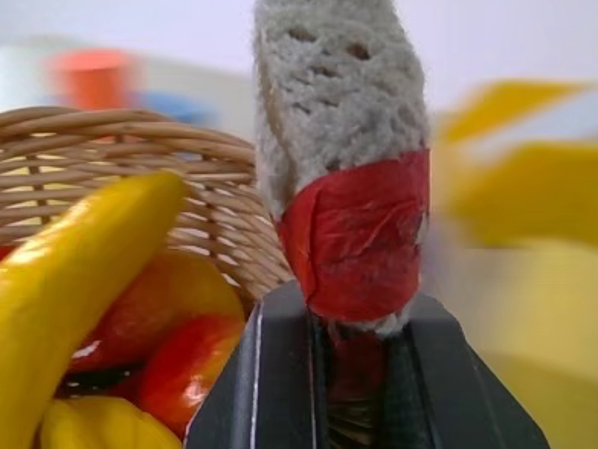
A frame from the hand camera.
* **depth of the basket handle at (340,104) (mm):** 65
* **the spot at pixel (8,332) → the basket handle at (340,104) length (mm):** 124
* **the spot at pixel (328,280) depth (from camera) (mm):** 68
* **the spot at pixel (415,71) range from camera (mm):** 68
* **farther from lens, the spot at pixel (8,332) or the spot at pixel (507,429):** spot at pixel (8,332)
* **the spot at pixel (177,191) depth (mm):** 201
